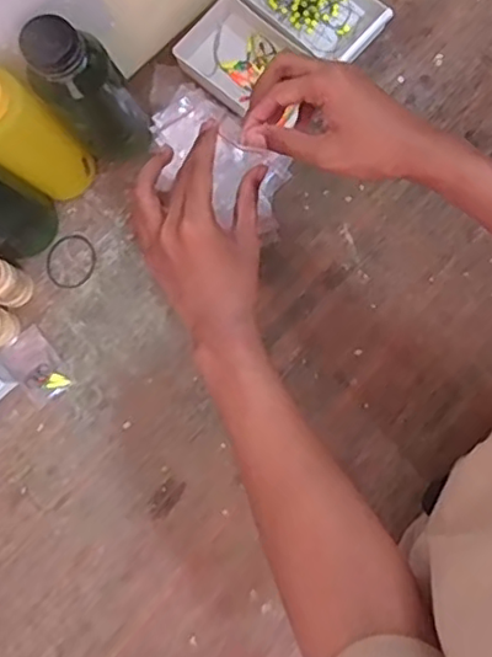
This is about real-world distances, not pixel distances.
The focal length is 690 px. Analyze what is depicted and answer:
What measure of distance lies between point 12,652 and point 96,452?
16.8cm

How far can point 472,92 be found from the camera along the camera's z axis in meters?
0.629

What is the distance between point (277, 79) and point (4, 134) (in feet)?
0.691

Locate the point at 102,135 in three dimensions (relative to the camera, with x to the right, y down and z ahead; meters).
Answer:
(-0.122, -0.168, 0.591)

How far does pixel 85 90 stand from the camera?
0.527 meters

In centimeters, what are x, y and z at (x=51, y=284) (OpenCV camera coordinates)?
(-17.6, -4.6, 66.1)

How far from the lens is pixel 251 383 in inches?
18.54

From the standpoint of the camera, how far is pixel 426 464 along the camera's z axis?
24.39 inches

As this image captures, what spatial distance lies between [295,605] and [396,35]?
514 millimetres

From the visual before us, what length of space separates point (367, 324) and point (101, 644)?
13.50 inches

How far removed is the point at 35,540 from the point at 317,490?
0.318 metres

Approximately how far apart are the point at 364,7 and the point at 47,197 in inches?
14.09

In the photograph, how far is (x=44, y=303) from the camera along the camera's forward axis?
65.9cm

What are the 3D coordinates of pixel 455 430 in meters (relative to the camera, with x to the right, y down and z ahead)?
(0.187, 0.085, 0.619)

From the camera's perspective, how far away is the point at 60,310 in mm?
659

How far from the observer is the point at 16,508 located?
25.53 inches

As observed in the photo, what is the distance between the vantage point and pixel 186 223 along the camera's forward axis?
46.7cm

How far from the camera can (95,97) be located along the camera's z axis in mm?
545
